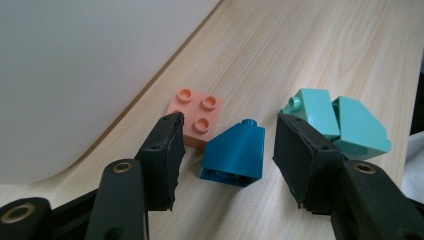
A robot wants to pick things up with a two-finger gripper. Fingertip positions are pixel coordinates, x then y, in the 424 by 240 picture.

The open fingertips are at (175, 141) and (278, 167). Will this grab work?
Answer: No

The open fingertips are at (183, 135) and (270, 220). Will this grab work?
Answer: No

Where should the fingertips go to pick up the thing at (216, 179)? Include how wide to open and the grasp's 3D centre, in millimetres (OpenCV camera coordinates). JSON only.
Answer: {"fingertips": [[228, 215], [239, 109]], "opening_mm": 69, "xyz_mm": [14, 24, 138]}

